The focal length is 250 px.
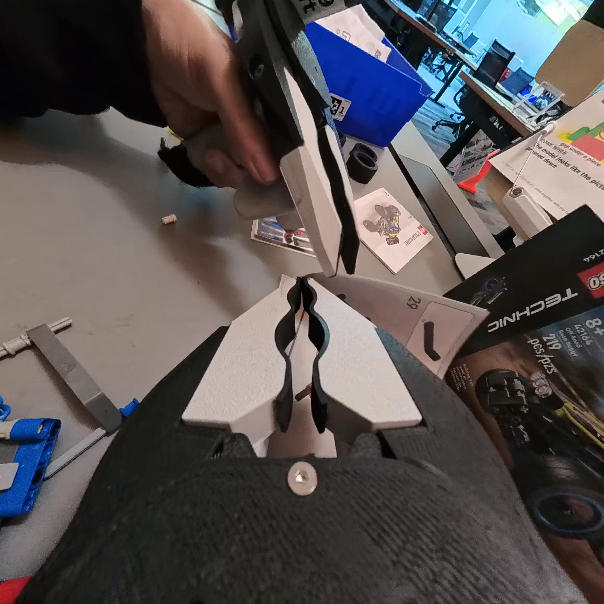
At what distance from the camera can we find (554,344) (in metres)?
0.167

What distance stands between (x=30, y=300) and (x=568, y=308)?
32.1 cm

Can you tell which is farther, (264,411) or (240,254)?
(240,254)

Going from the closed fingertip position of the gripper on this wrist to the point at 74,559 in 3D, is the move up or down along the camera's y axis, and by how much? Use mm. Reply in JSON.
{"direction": "down", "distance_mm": 58}

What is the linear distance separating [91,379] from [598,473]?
0.886 ft

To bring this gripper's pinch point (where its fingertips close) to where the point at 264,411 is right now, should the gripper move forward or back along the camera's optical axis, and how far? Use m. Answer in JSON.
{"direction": "back", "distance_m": 0.085}

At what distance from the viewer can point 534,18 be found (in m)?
3.829

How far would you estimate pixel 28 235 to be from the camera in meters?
0.152

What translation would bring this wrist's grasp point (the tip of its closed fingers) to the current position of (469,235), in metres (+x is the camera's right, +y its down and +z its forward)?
(0.287, -0.099, 0.281)

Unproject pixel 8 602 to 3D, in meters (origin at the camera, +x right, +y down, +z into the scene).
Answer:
(-0.091, 0.093, 0.079)

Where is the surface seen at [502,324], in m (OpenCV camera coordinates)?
(0.158, 0.018, 0.199)

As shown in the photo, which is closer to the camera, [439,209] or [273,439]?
[273,439]

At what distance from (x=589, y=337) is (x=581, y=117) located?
26.6cm

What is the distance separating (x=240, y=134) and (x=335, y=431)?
146 mm

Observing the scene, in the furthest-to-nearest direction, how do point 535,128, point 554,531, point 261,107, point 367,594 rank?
point 535,128, point 554,531, point 261,107, point 367,594

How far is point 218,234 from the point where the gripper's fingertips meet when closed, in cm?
10.2

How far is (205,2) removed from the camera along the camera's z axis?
469 mm

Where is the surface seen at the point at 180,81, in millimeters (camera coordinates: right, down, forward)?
(-70, -127, 147)

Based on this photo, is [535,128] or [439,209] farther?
[535,128]

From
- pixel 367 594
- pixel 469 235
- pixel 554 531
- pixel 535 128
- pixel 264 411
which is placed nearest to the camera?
pixel 367 594

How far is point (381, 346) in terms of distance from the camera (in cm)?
8.6

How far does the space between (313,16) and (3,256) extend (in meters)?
0.232

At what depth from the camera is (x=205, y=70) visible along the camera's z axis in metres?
0.132

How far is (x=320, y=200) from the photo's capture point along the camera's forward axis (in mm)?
130

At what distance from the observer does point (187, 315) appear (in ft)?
0.550

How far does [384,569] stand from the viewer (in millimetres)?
39
